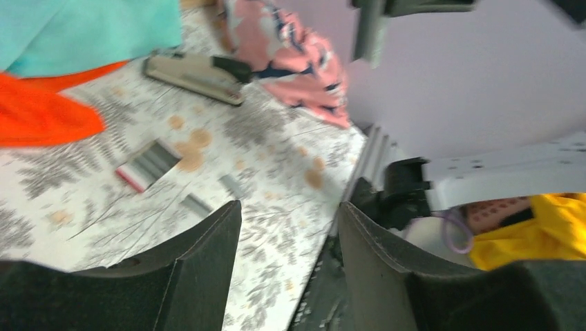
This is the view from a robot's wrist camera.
The maximum extent of the stapler @ (214,76) is roughly 14 centimetres.
Side to side, the width of the stapler @ (214,76) is about 6 centimetres.
Along the camera's viewing axis, the stapler @ (214,76) is 45 centimetres out.
